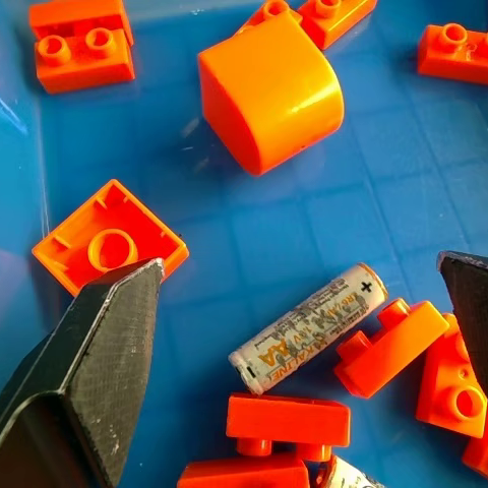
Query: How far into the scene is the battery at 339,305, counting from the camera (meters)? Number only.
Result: 0.112
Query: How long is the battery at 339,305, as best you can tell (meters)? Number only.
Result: 0.047
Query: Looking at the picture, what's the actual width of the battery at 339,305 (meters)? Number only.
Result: 0.014
